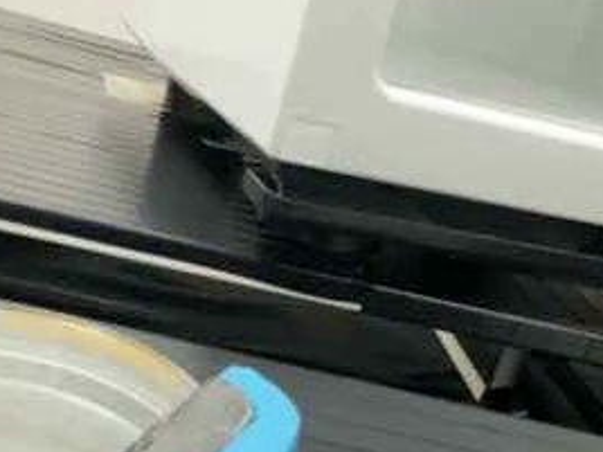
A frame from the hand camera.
(1) Give the range difference of point column 595, row 97 relative to point column 361, row 118. Round it.
Solution: 28 cm
(2) Depth to point column 435, row 102, please. Round it.
Solution: 38 cm
(3) Next: point column 185, row 266 or point column 493, row 75, which is closer to the camera?
Solution: point column 185, row 266
